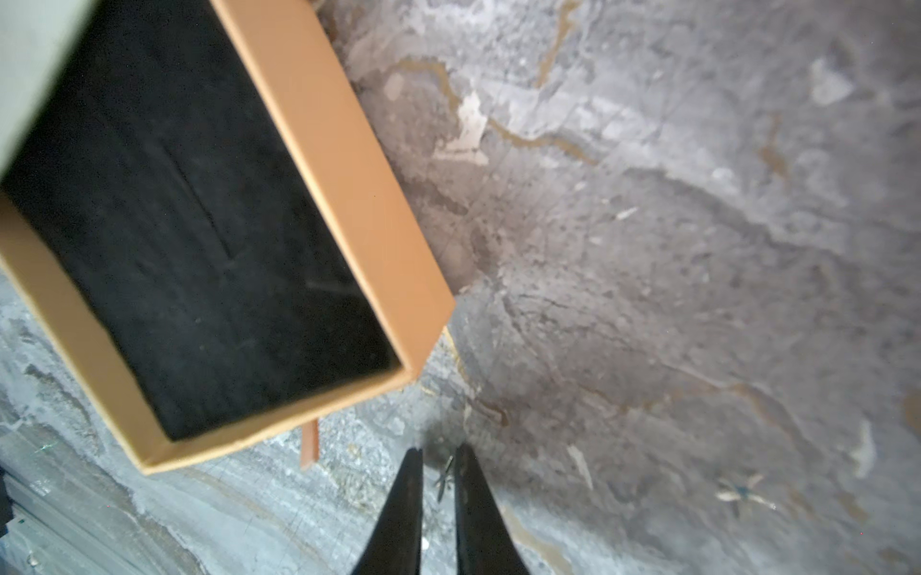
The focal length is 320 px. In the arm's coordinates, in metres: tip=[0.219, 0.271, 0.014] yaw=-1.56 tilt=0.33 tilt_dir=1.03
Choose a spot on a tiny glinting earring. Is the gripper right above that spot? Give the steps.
Tiny glinting earring: pixel (443, 477)
Going straight down, the gripper lands at: (447, 457)
Gap right in the picture ≈ -0.001 m
Gap up in the picture ≈ -0.008 m
Picture right, in the arm's axes = (cos(yaw), sin(yaw)) = (cos(-1.56), sin(-1.56)) = (0.011, -1.000)
Picture up, in the arm's axes = (-sin(yaw), cos(yaw)) = (1.000, 0.011)
Move = gap right × picture right + gap up × picture up = -0.001 × (0.011, -1.000) + (-0.008) × (1.000, 0.011) = (-0.008, 0.001) m
New position = tip + move = (0.219, 0.271) + (-0.008, 0.001) = (0.211, 0.272) m
Length of the move = √((-0.008)² + 0.001²) = 0.008 m
Lined up (within 0.02 m)? 0.008 < 0.02, so yes
